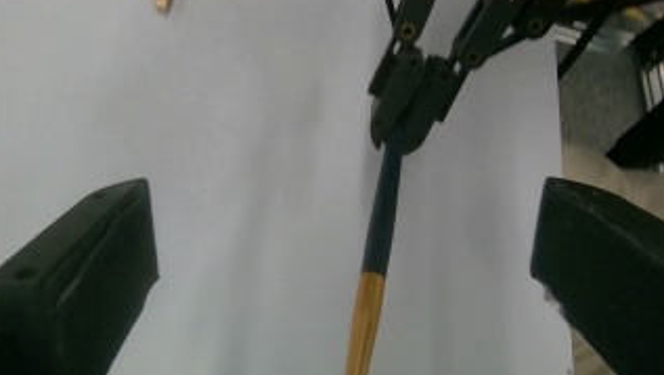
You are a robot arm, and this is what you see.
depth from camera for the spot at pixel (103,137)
21.5 cm
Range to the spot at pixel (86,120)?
21.6 cm
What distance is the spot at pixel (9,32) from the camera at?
22.2 cm
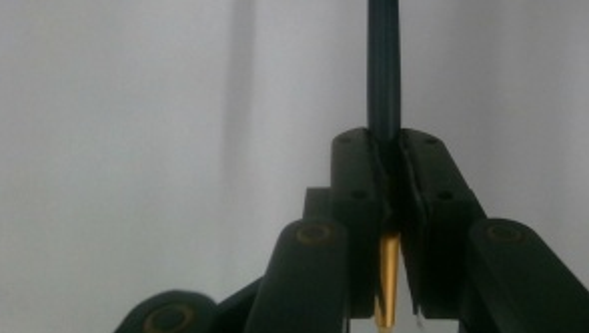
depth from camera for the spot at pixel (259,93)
16.5 cm
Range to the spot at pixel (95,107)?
16.5 cm
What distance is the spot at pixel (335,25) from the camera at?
16.2 cm
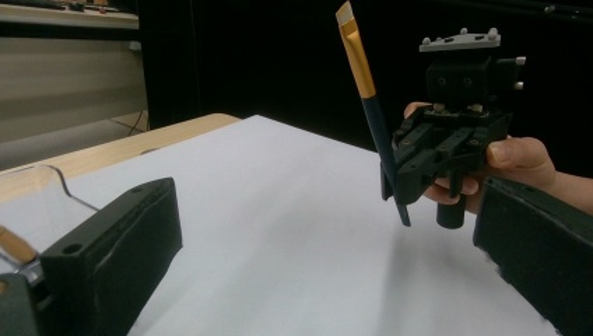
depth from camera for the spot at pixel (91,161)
41.9 cm
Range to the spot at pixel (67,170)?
38.8 cm
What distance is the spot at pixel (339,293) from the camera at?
26.3 cm
